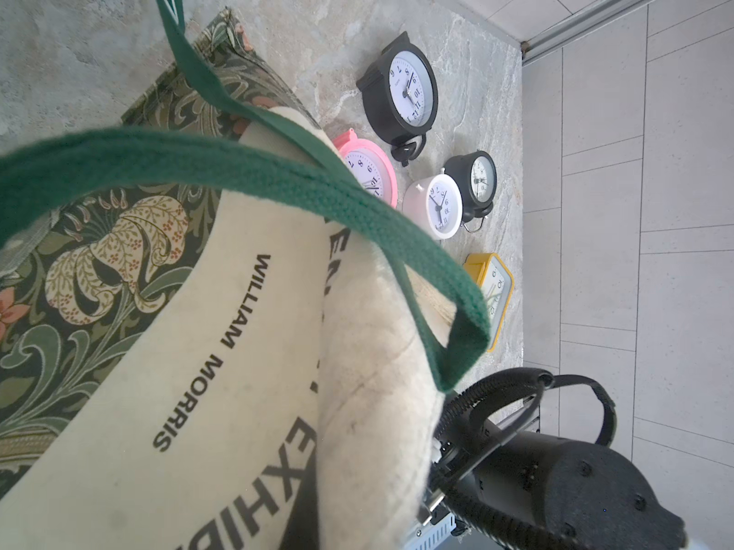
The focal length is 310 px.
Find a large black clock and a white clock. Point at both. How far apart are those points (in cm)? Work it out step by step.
Large black clock: at (397, 85), depth ≈ 40.6 cm
White clock: at (433, 201), depth ≈ 45.3 cm
Gap in the image plane ≈ 14.8 cm
Depth gap = 45.3 - 40.6 = 4.7 cm
Total distance = √(gap in the image plane² + depth gap²) = √(14.8² + 4.7²) = 15.5 cm
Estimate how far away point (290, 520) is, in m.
0.061
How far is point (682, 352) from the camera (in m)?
0.514
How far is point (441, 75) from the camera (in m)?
0.487
